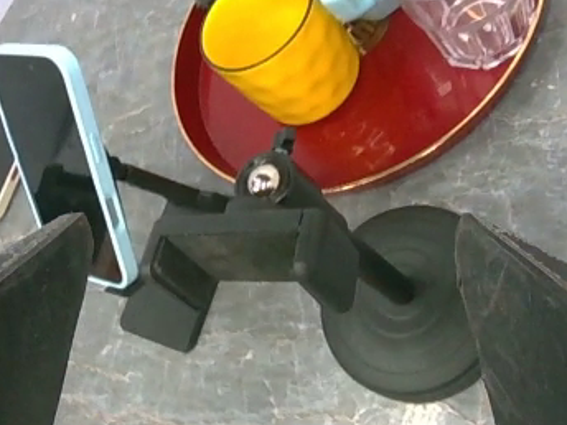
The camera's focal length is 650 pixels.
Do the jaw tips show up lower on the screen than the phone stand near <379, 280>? No.
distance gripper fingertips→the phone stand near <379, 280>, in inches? 7.8 inches.
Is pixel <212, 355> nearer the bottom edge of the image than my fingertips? Yes.
